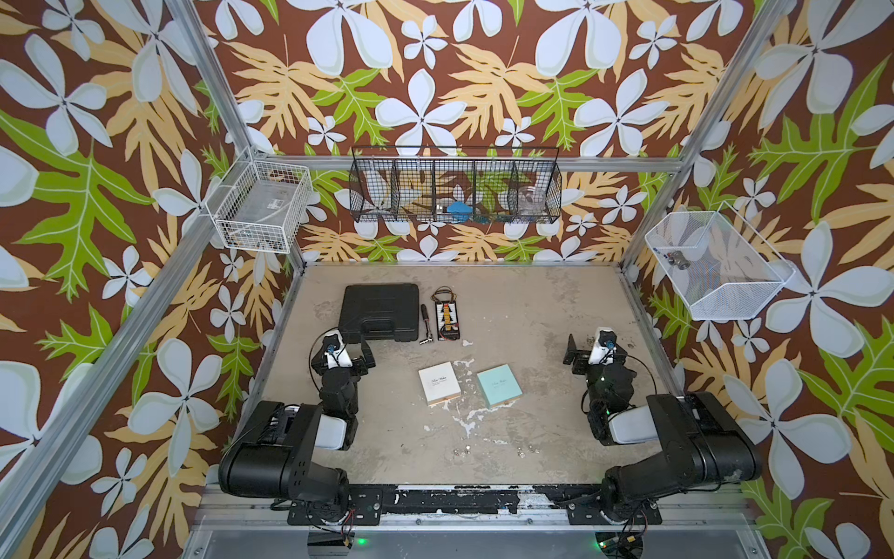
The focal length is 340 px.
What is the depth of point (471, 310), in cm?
109.9
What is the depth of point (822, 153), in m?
0.61
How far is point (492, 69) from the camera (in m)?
0.78
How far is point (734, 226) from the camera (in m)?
0.79
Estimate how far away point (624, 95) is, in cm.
83.2
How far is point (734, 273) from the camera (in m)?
0.79
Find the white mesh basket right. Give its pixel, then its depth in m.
(721, 268), 0.833 m
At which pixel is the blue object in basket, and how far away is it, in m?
(461, 211), 0.965 m
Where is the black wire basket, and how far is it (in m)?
(394, 184), 0.984 m
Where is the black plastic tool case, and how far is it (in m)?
(369, 311), 1.035 m
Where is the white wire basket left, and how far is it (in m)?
(259, 205), 0.861 m
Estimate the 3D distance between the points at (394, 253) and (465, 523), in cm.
85.3
